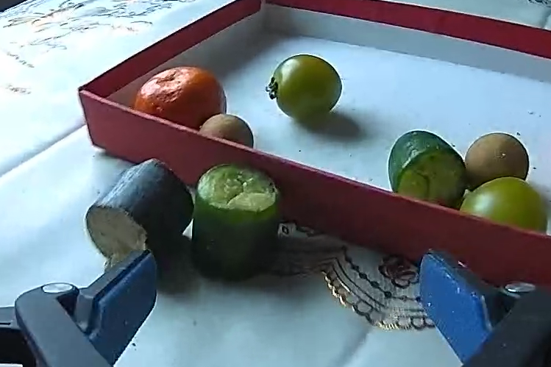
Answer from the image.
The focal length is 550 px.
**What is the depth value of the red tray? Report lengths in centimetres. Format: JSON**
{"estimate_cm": 33.5}

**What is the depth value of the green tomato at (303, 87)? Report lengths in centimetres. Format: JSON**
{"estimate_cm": 27.9}

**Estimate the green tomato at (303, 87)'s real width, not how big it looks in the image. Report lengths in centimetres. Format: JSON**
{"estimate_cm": 3.6}

